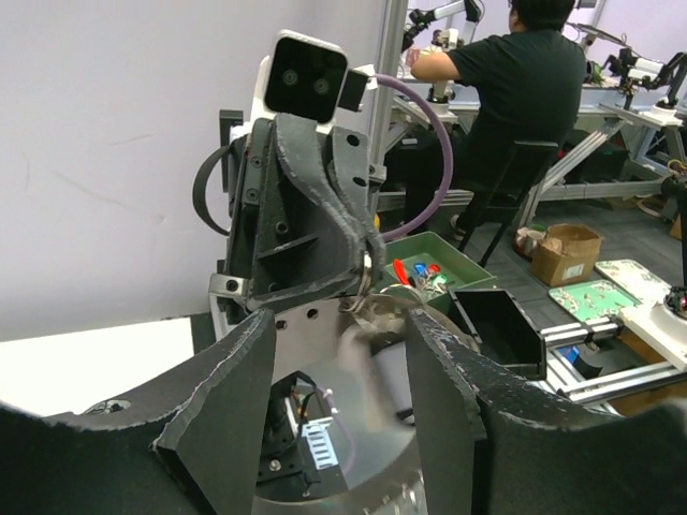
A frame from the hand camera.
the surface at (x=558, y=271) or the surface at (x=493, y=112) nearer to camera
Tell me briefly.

Closer: the surface at (x=493, y=112)

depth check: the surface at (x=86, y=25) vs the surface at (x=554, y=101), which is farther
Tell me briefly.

That would be the surface at (x=554, y=101).

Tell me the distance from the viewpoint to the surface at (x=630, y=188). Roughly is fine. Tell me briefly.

11 ft or so.

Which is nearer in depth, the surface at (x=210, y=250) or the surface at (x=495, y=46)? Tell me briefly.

The surface at (x=210, y=250) is closer to the camera.

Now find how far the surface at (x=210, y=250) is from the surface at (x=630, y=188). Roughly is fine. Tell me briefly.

About 11 ft.

